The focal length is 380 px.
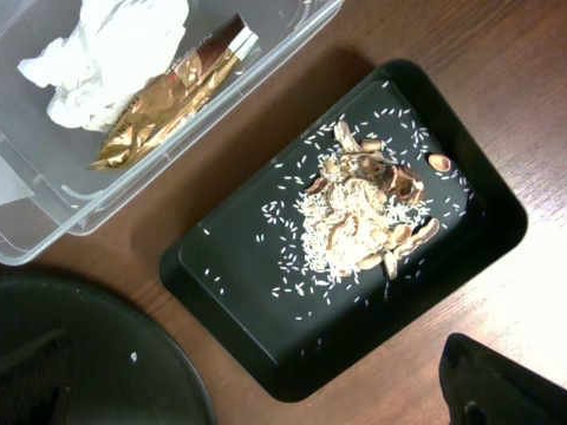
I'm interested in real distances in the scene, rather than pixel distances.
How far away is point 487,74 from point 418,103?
6.7 centimetres

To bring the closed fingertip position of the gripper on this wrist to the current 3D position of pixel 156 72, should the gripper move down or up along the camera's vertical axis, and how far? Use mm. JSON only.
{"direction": "up", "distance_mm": 144}

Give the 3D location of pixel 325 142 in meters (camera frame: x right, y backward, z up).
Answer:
(0.037, -0.343, 0.062)

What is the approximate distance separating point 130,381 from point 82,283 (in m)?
0.116

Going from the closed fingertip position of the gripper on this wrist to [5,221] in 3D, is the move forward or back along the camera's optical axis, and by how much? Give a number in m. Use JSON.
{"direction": "forward", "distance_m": 0.173}

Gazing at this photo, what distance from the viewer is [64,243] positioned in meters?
0.358

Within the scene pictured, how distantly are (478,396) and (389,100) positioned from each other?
293 millimetres

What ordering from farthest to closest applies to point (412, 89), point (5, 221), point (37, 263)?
point (37, 263) → point (412, 89) → point (5, 221)

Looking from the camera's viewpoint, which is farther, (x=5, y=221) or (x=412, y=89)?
(x=412, y=89)

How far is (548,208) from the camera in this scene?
0.366 m

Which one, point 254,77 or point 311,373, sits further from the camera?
point 311,373

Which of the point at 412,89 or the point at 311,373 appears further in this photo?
the point at 311,373

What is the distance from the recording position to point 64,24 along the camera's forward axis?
0.314 m

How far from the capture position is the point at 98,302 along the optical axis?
36.7cm

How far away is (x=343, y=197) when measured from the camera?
35.0 centimetres

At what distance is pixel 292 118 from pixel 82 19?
7.09 inches

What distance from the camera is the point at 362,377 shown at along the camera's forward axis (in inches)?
15.66

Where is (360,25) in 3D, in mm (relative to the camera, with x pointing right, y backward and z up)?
(65, -327, 158)

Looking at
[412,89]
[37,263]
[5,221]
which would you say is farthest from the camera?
[37,263]

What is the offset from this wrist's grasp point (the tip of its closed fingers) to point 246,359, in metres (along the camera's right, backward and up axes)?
(-0.029, -0.271, -0.106)

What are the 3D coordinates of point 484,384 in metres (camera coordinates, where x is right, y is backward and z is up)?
(0.041, -0.080, -0.035)

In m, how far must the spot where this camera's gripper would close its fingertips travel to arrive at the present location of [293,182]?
0.263

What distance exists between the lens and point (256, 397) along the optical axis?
400mm

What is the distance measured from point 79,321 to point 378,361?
0.305 m

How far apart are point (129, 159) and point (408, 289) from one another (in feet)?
0.916

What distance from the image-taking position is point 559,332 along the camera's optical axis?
1.289 feet

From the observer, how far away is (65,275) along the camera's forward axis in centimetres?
36.5
